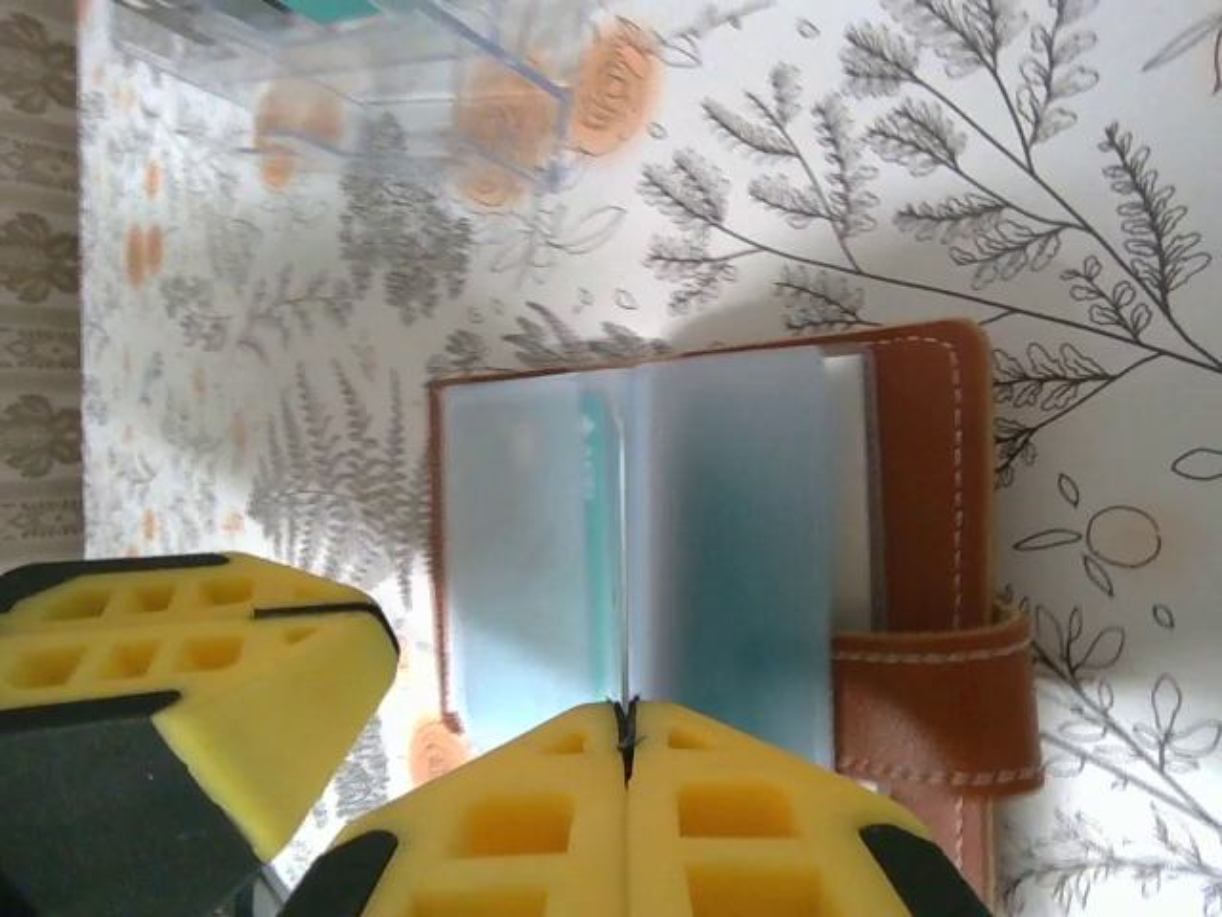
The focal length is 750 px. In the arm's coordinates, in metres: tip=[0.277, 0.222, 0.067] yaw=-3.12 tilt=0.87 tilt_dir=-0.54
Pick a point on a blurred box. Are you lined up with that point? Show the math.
Blurred box: pixel (363, 77)
Where the gripper would land if it went straight down: (775, 678)
Error right in the picture ≈ -0.169 m
Error up in the picture ≈ 0.162 m
Picture right, in the arm's axes = (cos(yaw), sin(yaw)) = (cos(-3.12), sin(-3.12)) = (-1.000, -0.022)
Picture up, in the arm's axes = (-sin(yaw), cos(yaw)) = (0.022, -1.000)
Move = error right × picture right + error up × picture up = -0.169 × (-1.000, -0.022) + 0.162 × (0.022, -1.000) = (0.173, -0.158) m
Target = tip + move = (0.277, 0.222) + (0.173, -0.158) = (0.450, 0.064) m
Distance to move = √(0.173² + (-0.158)²) = 0.234 m
Lined up (within 0.02 m)? 0.234 ≥ 0.02, so no
